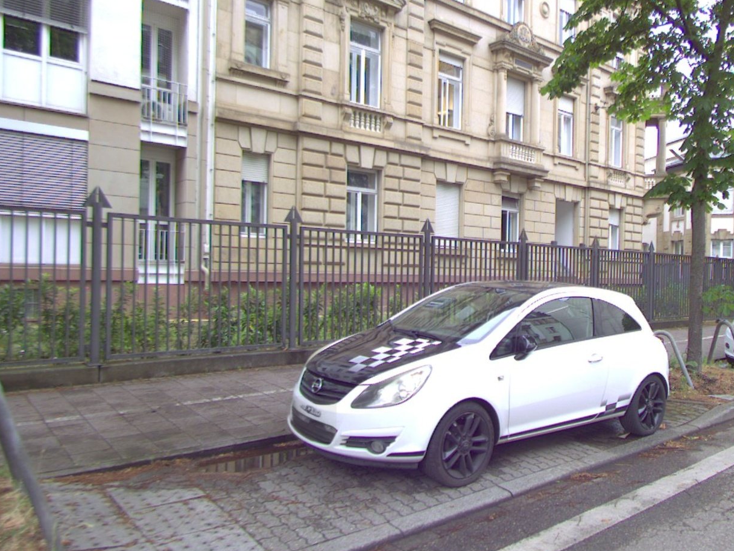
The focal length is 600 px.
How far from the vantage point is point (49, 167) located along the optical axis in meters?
12.6

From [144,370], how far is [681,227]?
114 feet

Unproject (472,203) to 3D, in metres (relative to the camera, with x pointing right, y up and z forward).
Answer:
(3.43, 2.25, 19.02)

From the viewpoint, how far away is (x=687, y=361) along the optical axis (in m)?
7.84

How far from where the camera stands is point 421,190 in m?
17.8

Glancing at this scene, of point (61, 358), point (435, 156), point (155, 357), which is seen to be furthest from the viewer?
point (435, 156)

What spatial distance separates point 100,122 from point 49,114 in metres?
0.87

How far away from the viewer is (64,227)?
1272cm

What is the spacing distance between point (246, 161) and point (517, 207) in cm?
996

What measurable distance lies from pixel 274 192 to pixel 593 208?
1323cm

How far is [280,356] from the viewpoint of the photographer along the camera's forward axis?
871 centimetres

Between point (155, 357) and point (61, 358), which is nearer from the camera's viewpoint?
point (61, 358)

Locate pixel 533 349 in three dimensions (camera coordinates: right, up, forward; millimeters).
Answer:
(1358, -582, 4758)

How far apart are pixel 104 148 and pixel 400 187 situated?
24.6 feet

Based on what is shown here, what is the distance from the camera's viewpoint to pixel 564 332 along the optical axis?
544 cm

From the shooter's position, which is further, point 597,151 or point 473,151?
point 597,151

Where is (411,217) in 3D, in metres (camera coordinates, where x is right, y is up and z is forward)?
(1.31, 1.62, 17.44)

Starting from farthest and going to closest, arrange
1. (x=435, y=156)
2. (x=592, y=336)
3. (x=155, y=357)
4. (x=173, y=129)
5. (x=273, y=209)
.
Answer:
(x=435, y=156), (x=273, y=209), (x=173, y=129), (x=155, y=357), (x=592, y=336)

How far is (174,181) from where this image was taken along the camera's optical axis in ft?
47.7

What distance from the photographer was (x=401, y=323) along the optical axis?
5789mm

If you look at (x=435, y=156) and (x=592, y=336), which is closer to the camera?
(x=592, y=336)

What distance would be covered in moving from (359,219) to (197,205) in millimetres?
7312

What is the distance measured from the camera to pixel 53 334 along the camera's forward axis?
7.60m
